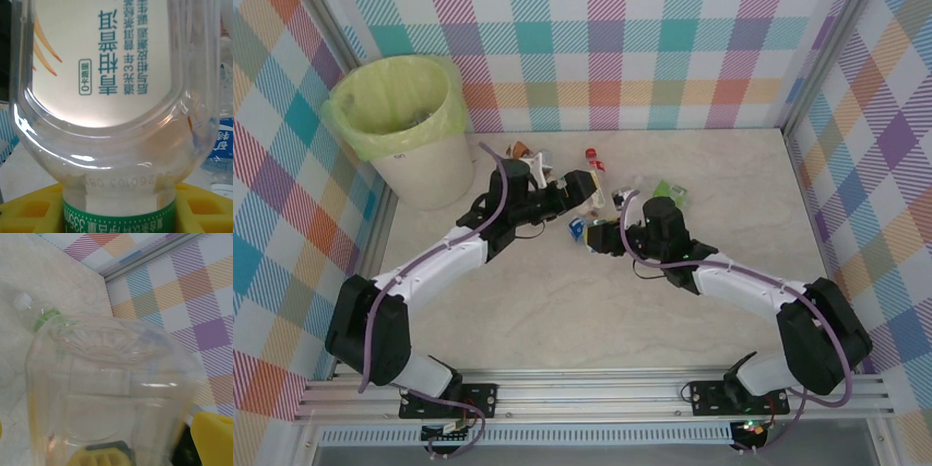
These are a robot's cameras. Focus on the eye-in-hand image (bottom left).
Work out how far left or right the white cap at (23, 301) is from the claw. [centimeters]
Roughly 12.3 cm to the left for the white cap at (23, 301).
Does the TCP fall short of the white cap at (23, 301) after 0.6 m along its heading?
no
